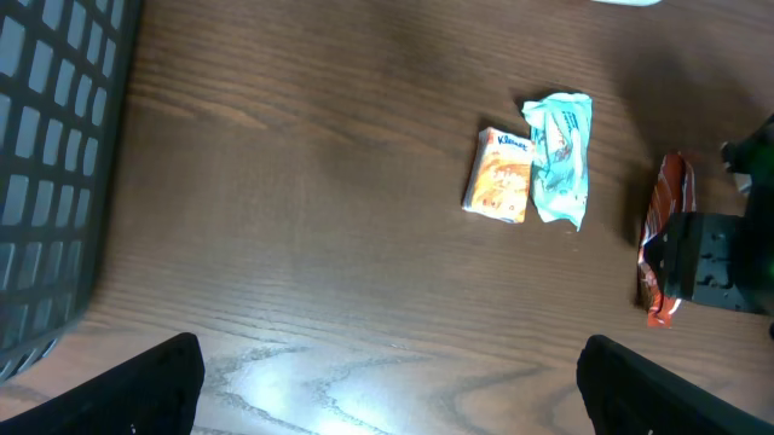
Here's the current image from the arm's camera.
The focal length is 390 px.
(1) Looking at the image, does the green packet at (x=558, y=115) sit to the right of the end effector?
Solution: yes
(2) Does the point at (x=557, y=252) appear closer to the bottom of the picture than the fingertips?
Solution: No.
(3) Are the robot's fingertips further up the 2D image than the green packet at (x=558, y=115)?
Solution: No.
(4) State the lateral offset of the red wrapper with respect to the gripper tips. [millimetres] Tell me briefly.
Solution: Maybe 268mm to the right.
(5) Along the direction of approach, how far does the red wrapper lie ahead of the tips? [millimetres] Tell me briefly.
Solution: Roughly 269mm.
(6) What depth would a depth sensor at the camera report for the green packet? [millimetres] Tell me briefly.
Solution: 336mm from the camera.
